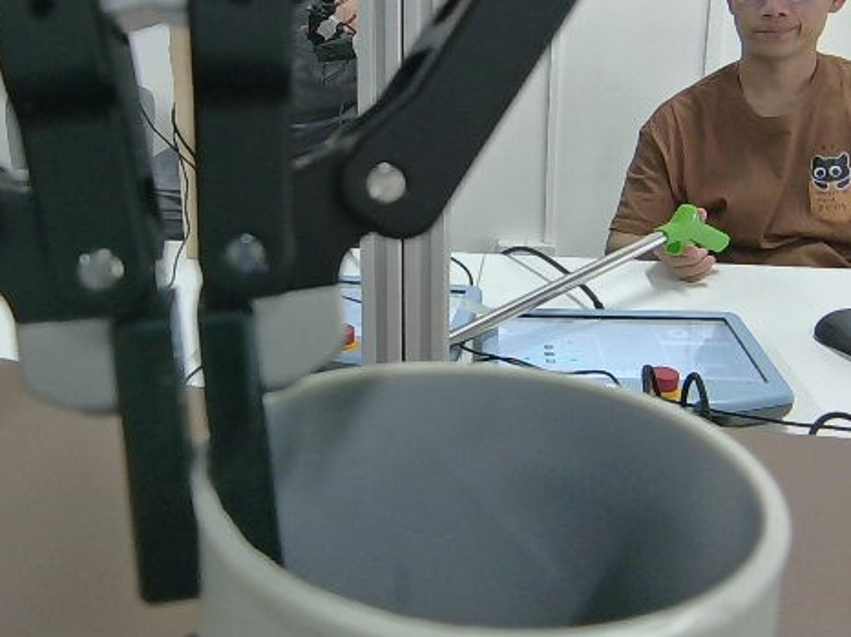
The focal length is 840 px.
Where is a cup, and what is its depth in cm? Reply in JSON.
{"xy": [462, 502], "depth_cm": 15.9}
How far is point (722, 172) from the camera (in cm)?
147.2
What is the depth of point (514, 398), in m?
0.157
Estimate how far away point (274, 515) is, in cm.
12.2
